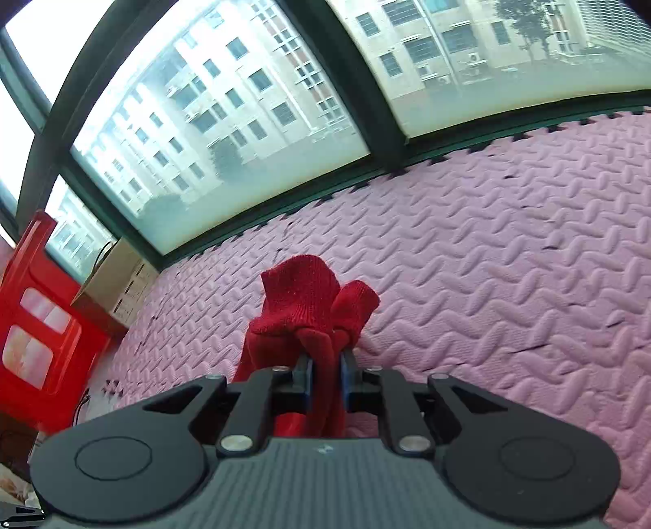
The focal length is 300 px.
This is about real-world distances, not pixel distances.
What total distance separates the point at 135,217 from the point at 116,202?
0.211 feet

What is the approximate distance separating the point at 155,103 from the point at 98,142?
0.194 m

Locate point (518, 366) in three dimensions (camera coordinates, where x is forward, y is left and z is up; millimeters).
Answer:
(150, -117, -51)

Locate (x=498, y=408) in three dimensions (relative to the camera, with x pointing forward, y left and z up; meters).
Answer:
(0.065, -0.046, -0.033)

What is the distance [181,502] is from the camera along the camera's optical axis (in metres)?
0.038

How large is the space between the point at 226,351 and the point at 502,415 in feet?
0.968

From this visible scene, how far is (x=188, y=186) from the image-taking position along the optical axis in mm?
529

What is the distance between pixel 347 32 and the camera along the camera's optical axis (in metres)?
0.281

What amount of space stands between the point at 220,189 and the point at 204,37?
28.7cm

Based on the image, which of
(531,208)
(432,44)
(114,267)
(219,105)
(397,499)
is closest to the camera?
(397,499)

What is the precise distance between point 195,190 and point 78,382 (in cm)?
54.5

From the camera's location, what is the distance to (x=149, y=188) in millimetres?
542

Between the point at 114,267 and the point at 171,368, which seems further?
the point at 114,267

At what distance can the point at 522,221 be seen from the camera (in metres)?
0.215

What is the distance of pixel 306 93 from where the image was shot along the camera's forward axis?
372 millimetres

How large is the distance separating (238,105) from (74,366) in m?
0.682

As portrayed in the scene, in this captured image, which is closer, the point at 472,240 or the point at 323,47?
the point at 472,240

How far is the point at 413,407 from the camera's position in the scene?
0.070 m

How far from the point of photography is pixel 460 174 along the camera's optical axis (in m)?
0.301

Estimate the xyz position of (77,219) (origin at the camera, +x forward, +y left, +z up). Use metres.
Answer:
(0.619, 0.688, 0.173)

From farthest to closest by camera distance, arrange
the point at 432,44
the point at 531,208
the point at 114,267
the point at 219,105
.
1. the point at 114,267
2. the point at 219,105
3. the point at 432,44
4. the point at 531,208

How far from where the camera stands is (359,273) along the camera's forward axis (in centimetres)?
28.2

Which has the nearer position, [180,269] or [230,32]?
[230,32]
